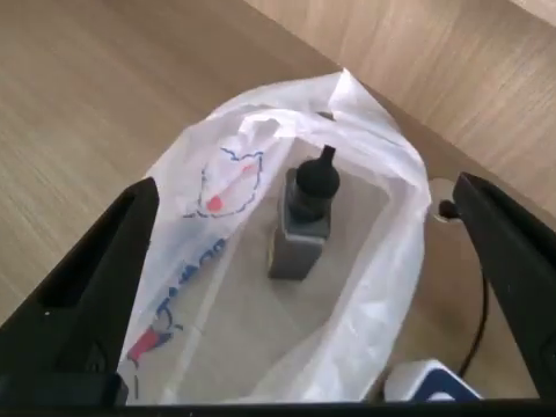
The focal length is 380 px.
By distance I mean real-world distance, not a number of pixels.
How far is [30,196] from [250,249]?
8.65 inches

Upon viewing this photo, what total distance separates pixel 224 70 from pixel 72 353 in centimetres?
44.6

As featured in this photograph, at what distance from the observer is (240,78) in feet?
1.515

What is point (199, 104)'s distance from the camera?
0.437 meters

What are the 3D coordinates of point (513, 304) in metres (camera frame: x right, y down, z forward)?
(0.057, 0.023, 0.091)

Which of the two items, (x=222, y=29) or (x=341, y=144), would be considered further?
(x=222, y=29)

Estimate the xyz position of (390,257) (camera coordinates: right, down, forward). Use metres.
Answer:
(0.083, 0.036, 0.279)

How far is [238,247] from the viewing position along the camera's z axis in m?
0.344

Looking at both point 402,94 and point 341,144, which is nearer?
point 341,144

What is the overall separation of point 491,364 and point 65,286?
1.283 ft

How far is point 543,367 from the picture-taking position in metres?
0.082

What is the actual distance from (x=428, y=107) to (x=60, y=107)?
0.422 metres

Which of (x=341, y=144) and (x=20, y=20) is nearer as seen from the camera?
(x=341, y=144)

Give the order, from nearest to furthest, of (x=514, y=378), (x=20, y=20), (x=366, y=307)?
(x=366, y=307)
(x=514, y=378)
(x=20, y=20)

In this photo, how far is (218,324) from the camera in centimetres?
31.5

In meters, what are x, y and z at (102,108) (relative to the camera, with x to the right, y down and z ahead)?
(-0.194, -0.111, 0.415)

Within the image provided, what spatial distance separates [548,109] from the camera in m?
0.372

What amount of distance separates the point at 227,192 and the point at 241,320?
0.111 meters

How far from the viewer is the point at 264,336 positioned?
1.029ft

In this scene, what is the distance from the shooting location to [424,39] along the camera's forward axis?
40.4 centimetres

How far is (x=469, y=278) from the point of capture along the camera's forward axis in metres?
0.387

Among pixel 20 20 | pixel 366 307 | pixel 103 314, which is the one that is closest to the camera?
pixel 103 314

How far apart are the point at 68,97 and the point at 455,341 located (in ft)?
1.557
